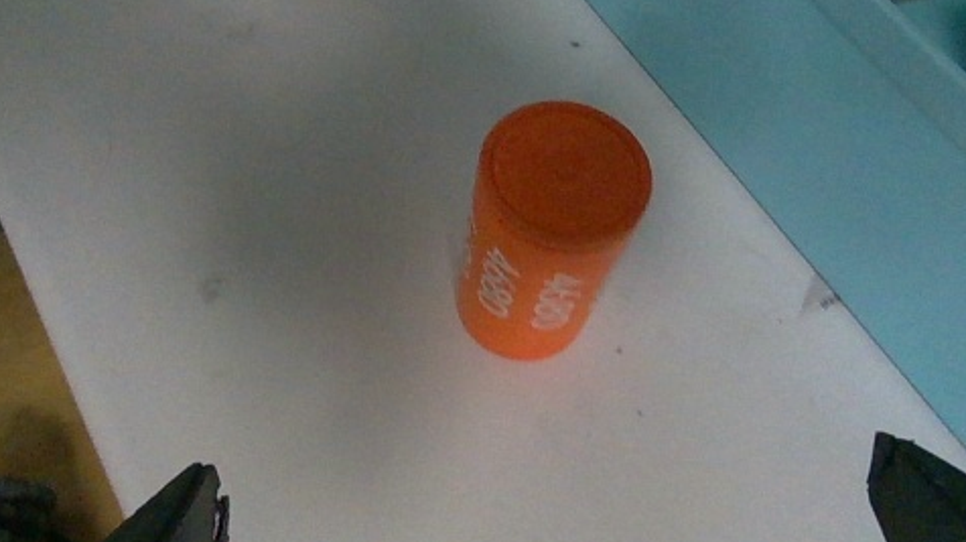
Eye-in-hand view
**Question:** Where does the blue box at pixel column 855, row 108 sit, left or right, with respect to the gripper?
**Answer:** right

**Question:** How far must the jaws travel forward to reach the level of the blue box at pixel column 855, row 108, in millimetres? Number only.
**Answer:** 154

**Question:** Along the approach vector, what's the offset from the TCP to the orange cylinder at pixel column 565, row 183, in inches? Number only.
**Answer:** 4.6

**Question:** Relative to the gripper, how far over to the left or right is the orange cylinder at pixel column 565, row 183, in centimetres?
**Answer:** right 2.2

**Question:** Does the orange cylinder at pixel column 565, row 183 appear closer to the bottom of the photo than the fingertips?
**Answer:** no

